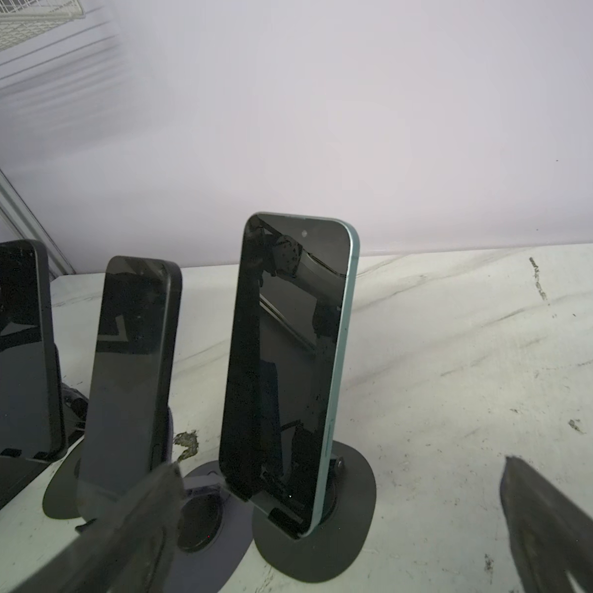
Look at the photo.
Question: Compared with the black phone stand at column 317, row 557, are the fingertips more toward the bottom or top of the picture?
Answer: The fingertips are nearer the top of the picture than the black phone stand at column 317, row 557.

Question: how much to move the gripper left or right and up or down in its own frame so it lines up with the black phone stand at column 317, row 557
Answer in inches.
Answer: In the end effector's frame, pointing the fingers straight at the black phone stand at column 317, row 557 calls for a shift of 0.5 in to the left and 5.5 in down.

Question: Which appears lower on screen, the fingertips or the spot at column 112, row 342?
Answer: The fingertips are lower in the frame.

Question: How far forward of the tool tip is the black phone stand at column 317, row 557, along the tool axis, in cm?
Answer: Moving straight along its axis, the tool tip reaches the level of the black phone stand at column 317, row 557 after 5.1 cm.

